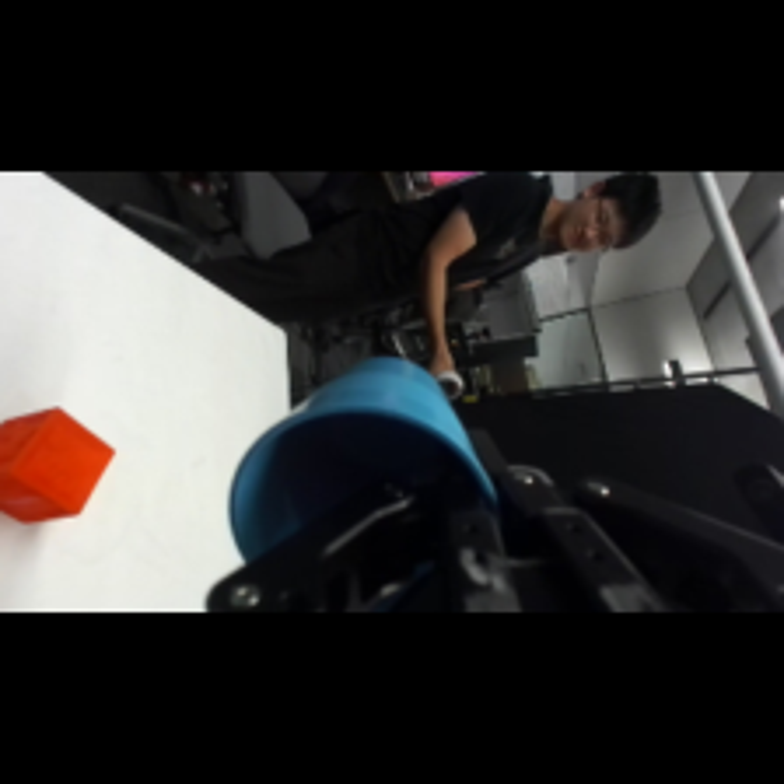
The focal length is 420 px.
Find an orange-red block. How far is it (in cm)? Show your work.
Location: (50, 463)
Edges: (57, 411), (57, 516)
Size in pixels = 516 - 411 = 105 px
True size ≈ 7.2 cm
Distance from the camera = focal length * true size / size in pixels = 420 * 7.2 / 105 = 28.8 cm
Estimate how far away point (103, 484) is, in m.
0.364
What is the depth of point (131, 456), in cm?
39.5
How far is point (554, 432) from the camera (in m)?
0.764
